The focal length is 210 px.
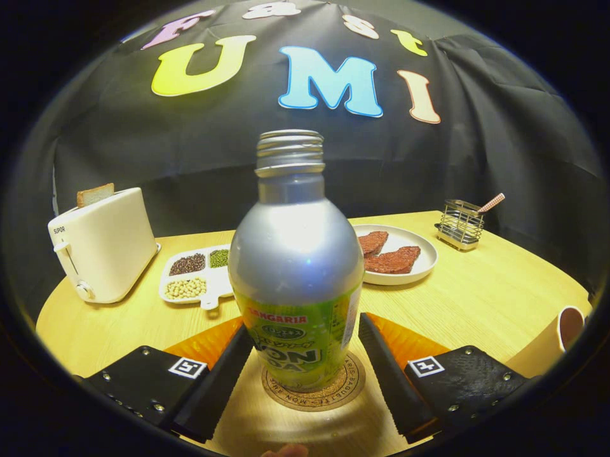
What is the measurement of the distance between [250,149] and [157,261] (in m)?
0.36

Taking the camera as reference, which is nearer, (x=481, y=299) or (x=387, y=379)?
(x=387, y=379)

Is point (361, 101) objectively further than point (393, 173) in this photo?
No

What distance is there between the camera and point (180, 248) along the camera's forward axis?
0.38m

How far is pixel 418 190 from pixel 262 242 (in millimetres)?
745

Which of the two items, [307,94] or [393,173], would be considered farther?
[393,173]

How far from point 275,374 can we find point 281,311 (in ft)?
0.28

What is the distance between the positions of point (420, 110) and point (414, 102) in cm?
4.2

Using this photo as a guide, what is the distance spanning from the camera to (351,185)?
59.0cm

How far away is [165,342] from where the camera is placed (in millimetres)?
156

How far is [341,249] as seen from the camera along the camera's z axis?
0.265 feet

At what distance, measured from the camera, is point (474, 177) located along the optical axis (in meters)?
0.68

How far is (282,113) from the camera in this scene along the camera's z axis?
0.46 metres

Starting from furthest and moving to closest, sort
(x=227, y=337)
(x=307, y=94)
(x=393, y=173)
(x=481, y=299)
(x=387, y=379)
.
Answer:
(x=393, y=173), (x=307, y=94), (x=481, y=299), (x=227, y=337), (x=387, y=379)

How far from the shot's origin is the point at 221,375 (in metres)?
0.07

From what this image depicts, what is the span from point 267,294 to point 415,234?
1.195 feet

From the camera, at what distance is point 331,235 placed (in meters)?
0.08

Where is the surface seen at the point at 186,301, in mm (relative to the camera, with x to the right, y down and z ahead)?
(-147, 101, 213)

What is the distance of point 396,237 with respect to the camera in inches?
15.13

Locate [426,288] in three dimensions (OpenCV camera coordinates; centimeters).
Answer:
(17.2, 9.5, 24.6)

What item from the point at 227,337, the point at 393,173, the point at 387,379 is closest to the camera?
the point at 387,379

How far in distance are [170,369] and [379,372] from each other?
0.10 metres

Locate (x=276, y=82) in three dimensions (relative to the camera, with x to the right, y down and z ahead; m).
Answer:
(-0.080, -0.456, 0.423)
